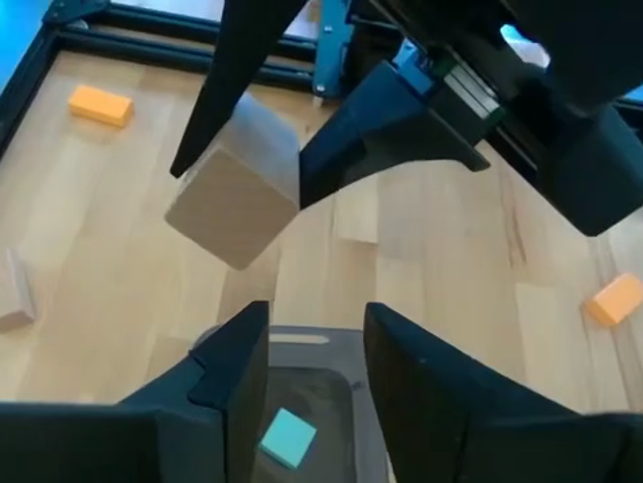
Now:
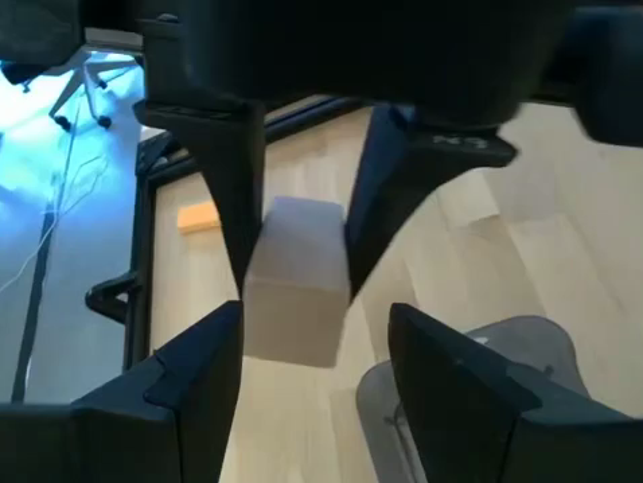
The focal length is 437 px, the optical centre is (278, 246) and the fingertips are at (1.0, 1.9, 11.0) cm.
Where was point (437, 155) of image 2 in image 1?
[441, 131]
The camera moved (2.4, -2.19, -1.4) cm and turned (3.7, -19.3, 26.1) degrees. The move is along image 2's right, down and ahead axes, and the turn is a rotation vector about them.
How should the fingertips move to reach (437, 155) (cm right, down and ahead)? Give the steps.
In image 1: (441, 131)
Lens distortion: small
Without the rotation = (441, 131) rotated by (-3.7, 19.3, -26.1) degrees = (549, 37)
Disparity in y = 37 - 155 = -118 px
Pixels from centre = 37 - 246 = -209 px
Depth = (focal length × move down - pixels from centre × move ahead) / disparity = (437 × (-2.19) - (-209) × (-1.4)) / (-118) = (-957.03 - 292.6) / (-118) = -1249.63 / (-118) = 10.6 cm
Right of the camera = (x - centre x) × depth / focal length = (437 - 278) × 10.6 / 437 = 3.9 cm
Down from the camera = (y - centre y) × depth / focal length = (155 - 246) × 10.6 / 437 = -2.2 cm
Offset = (right, down, depth) - fingertips = (3.9, -2.2, 10.6) - (1.0, 1.9, 11.0) = (2.9, -4.1, -0.4) cm
Between the fingers? no
